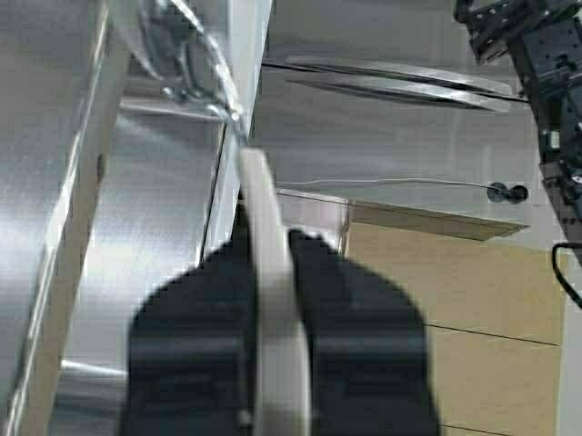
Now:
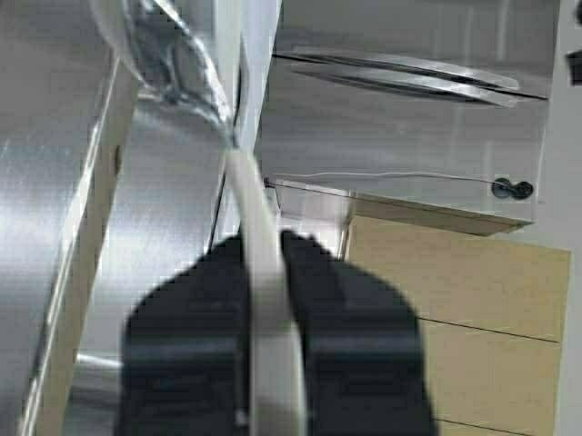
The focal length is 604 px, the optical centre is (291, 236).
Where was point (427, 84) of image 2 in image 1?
[424, 92]
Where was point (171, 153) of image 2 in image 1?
[162, 161]
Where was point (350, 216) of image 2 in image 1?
[348, 223]
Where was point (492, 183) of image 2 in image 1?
[487, 188]
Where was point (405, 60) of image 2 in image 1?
[399, 67]
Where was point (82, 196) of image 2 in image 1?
[64, 202]
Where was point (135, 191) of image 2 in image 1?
[127, 199]
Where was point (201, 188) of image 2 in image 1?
[193, 196]
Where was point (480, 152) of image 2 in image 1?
[475, 156]
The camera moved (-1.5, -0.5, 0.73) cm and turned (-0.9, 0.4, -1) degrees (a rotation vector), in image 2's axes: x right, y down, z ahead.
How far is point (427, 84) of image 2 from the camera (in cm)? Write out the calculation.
In image 1: (424, 92)
Lens distortion: small
Corrected for the turn = (424, 92) rotated by (0.9, -0.4, 1) degrees = (423, 84)
Shift in x = 423 - 427 = -4 px, too small to triangulate
Depth ~ 136.6 cm
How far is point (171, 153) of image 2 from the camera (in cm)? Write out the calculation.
In image 1: (162, 161)
Lens distortion: small
Corrected for the turn = (162, 161) rotated by (0.9, -0.4, 1) degrees = (159, 149)
Shift in x = 159 - 171 = -12 px
Pixels from centre = 159 - 291 = -132 px
Depth = (focal length * move right - pixels from centre * move ahead) / shift = (604 * (-1.5) - (-132) * 0.73) / (-12) = (-906 - (-96.36)) / (-12) = -809.64 / (-12) = 67.5 cm
